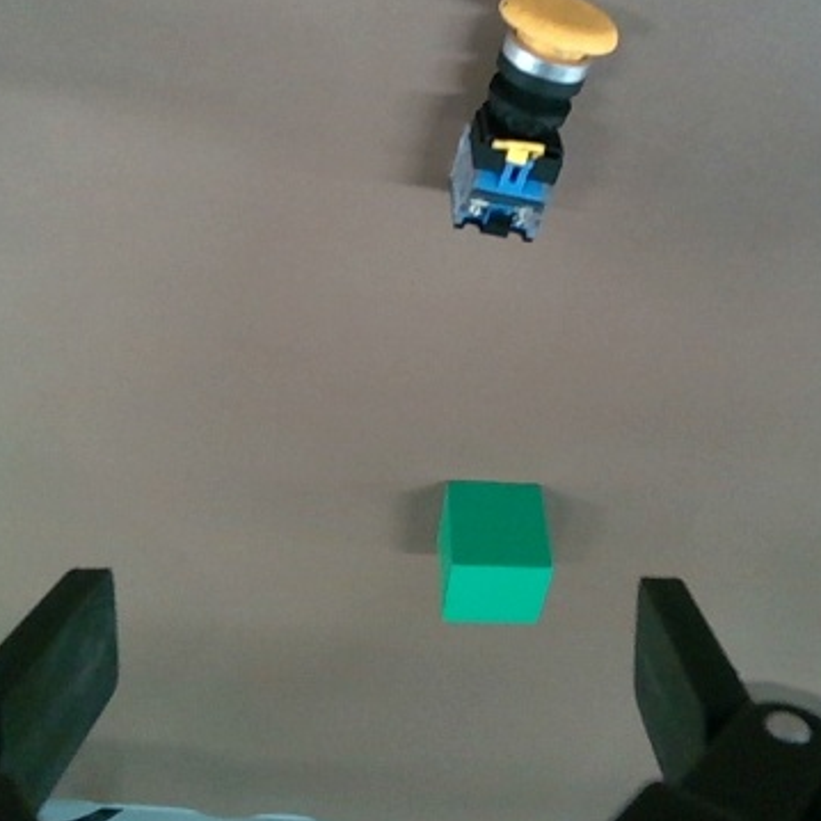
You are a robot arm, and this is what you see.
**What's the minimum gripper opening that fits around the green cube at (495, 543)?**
52 mm.

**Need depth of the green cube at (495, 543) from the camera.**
424 mm.

